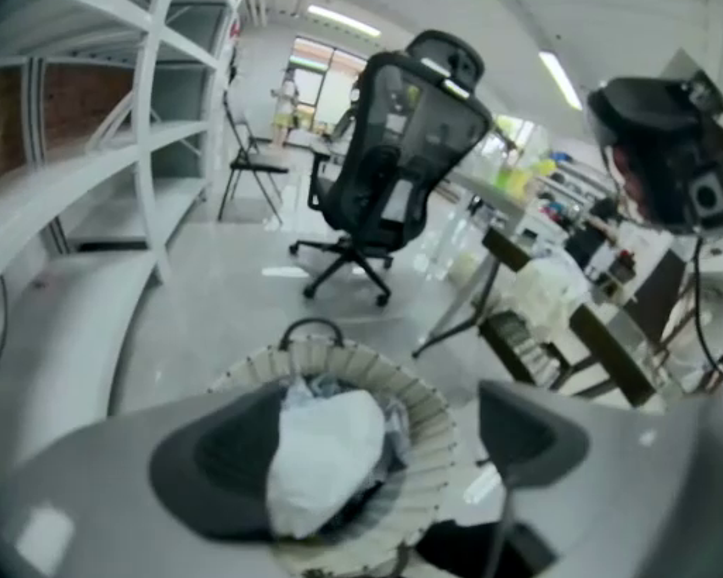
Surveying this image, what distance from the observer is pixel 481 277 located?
75.8 cm

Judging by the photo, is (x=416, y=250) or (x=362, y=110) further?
(x=416, y=250)

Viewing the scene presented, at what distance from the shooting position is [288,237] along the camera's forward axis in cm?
137.6

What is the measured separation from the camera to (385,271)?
4.585 ft

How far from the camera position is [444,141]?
0.641 metres

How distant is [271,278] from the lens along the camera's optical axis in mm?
1046

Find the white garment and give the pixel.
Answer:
(324, 444)

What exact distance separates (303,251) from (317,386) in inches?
39.94

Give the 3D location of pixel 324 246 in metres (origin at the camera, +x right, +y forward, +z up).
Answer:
(-0.209, 1.182, 0.242)

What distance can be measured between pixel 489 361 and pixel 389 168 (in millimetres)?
1085

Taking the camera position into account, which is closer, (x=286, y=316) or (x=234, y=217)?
(x=286, y=316)

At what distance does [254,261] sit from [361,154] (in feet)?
2.617

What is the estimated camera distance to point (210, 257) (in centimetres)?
102.4

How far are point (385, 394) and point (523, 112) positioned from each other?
18.382 ft

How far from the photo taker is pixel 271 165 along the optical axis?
1218 mm

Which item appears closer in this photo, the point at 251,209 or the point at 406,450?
the point at 406,450

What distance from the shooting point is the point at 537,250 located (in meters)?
0.498

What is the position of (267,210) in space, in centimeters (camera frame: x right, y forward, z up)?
(-76.6, 158.9, 61.9)
